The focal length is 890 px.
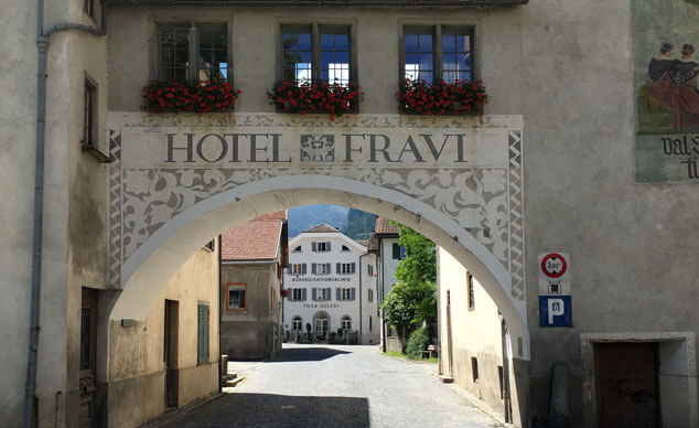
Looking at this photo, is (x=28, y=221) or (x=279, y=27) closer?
(x=28, y=221)

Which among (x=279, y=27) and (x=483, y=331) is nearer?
(x=279, y=27)

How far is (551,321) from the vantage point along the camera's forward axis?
1319 cm

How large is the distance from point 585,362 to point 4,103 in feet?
29.2

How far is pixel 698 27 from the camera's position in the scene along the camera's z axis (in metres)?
13.6

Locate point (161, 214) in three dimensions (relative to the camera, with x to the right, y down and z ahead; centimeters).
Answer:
(-277, 1, 1318)

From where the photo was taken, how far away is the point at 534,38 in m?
13.7

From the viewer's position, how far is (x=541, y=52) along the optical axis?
44.8 ft

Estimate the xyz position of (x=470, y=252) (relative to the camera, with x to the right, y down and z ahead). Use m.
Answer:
(1.79, 0.56, 13.28)

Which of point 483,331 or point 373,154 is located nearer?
point 373,154

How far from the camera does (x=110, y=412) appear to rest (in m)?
13.4

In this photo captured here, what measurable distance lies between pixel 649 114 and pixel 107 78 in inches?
323

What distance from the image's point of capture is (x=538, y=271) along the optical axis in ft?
43.5

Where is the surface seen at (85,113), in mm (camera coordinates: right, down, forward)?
(-3735, -1427, 12652)

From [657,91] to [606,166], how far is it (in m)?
1.40

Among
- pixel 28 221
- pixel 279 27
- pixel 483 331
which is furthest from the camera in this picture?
pixel 483 331

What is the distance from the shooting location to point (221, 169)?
13315 mm

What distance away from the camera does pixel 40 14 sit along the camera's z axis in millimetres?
11793

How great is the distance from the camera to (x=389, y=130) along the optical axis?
1347cm

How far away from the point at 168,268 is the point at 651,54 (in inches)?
328

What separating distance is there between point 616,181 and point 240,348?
29412 millimetres

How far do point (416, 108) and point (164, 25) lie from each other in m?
4.08

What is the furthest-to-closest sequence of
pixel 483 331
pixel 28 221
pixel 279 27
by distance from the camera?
pixel 483 331, pixel 279 27, pixel 28 221
